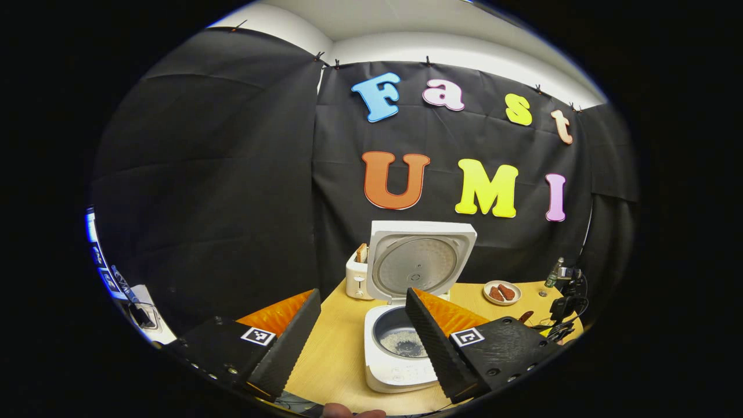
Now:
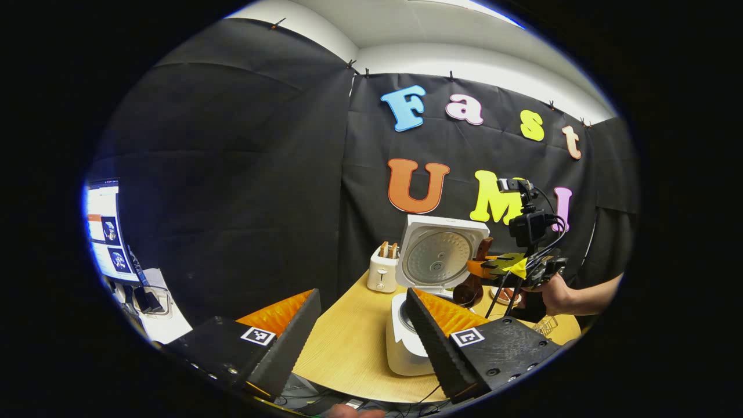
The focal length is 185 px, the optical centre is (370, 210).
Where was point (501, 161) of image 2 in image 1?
[487, 148]
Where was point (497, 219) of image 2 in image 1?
[485, 210]
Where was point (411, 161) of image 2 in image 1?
[388, 153]
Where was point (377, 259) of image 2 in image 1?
[352, 266]
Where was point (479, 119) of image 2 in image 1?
[460, 105]
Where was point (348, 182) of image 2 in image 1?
[320, 180]
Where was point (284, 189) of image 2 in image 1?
[250, 195]
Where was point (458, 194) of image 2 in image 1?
[441, 185]
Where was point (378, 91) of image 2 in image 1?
[349, 81]
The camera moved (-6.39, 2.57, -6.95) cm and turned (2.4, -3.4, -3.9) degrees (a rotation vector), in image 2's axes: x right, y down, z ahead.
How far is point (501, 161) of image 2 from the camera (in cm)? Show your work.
Same point in image 1: (487, 148)
Lens distortion: too large to triangulate
Depth by eye: about 75.8 cm
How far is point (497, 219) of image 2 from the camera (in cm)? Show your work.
Same point in image 1: (485, 210)
Lens distortion: too large to triangulate
Depth by eye: about 79.0 cm
